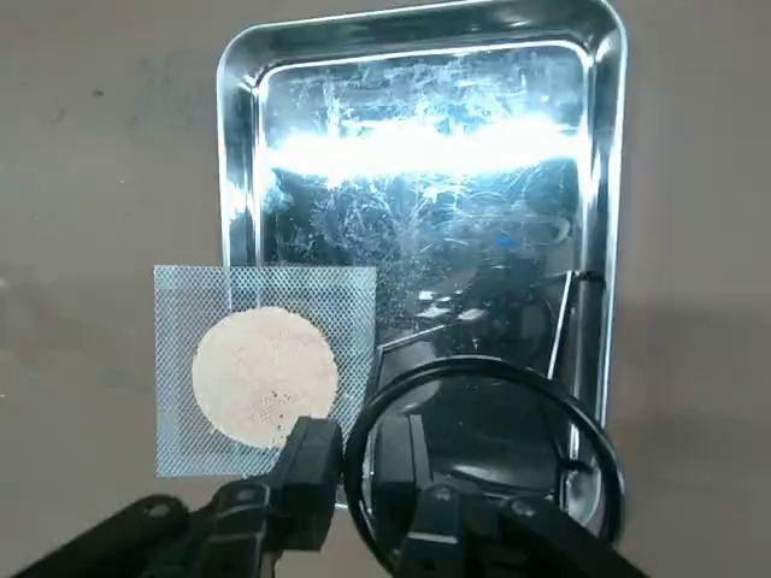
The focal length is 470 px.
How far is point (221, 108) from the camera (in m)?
0.251
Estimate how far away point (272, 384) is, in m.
0.266
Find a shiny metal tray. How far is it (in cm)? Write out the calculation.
Pixel: (435, 145)
Endpoints: (221, 191), (617, 211)
Size in the image = √((617 - 221)² + (211 - 191)²) = 397 px
Real size ≈ 20.4 cm
Depth = focal length × real size / size in the image = 470 × 20.4 / 397 = 24.2 cm
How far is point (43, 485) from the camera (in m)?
0.352
